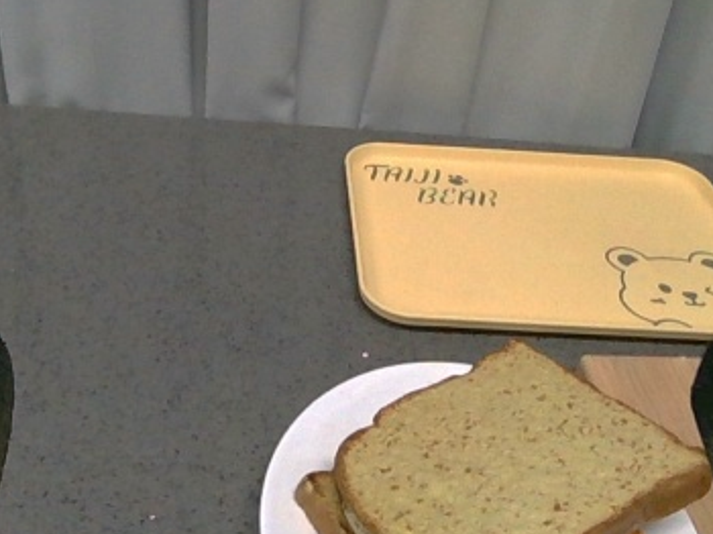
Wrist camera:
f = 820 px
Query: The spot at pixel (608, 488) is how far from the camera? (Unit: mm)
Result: It's about 354 mm away.
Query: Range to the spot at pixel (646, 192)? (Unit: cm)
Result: Around 71.8 cm.
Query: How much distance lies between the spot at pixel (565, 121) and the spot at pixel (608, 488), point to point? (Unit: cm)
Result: 48.4 cm
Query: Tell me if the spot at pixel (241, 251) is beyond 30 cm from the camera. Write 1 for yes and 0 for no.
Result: 1
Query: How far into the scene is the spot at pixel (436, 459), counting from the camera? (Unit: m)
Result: 0.367 m.
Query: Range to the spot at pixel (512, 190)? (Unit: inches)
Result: Somewhere near 27.4 in.
